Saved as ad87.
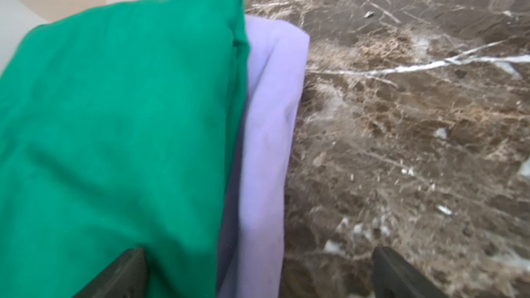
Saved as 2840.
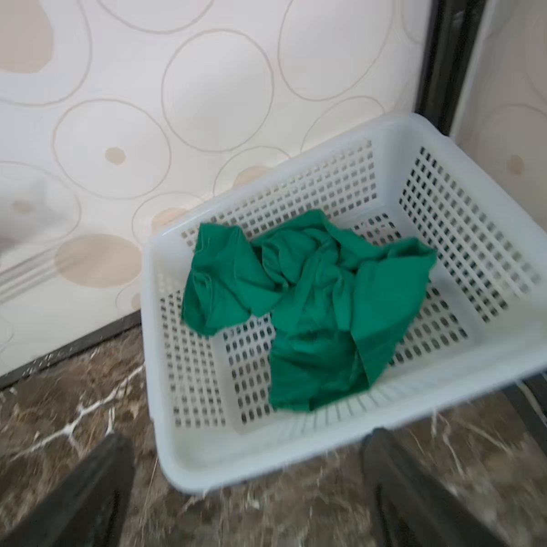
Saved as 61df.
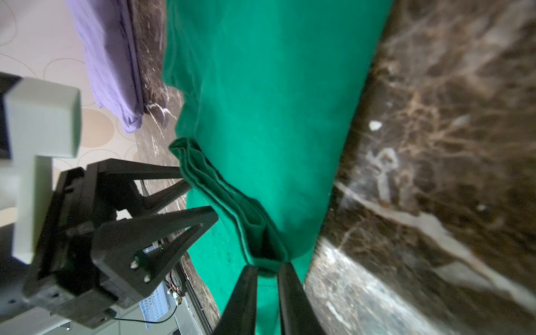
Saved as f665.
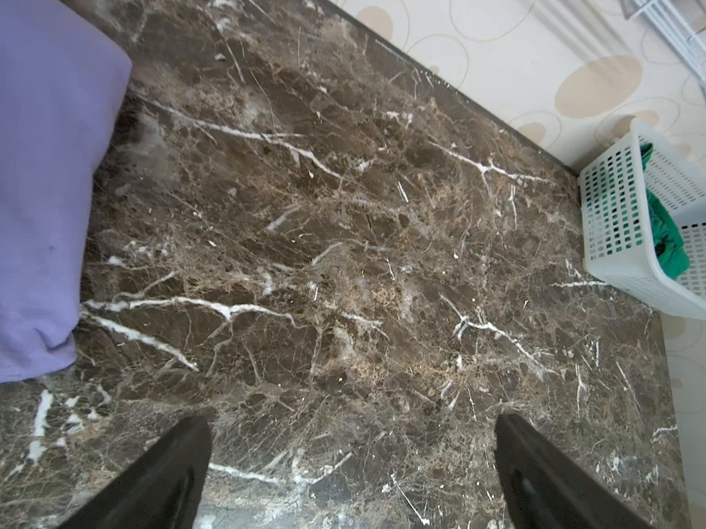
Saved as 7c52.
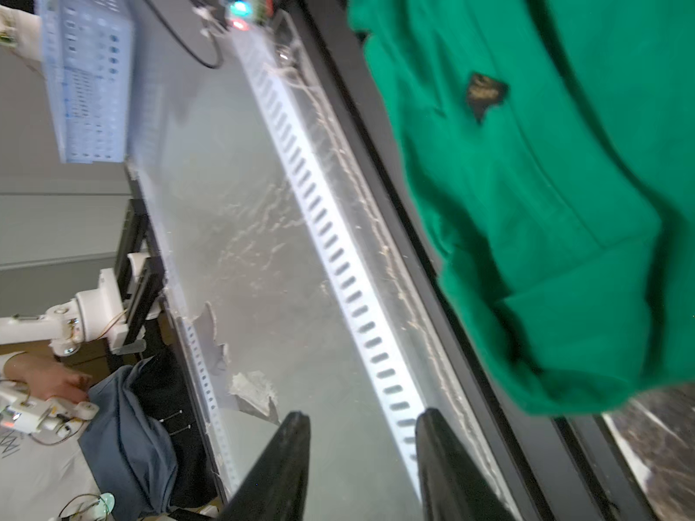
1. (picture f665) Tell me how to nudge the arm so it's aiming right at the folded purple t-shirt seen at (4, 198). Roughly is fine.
left 20 centimeters and up 4 centimeters
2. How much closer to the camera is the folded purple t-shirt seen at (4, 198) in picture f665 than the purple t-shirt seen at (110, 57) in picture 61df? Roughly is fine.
12 centimeters
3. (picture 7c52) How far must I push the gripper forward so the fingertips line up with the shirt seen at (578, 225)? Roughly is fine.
3 centimeters
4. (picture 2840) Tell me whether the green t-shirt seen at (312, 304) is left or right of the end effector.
right
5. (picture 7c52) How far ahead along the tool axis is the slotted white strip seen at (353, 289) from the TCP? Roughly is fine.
12 centimeters
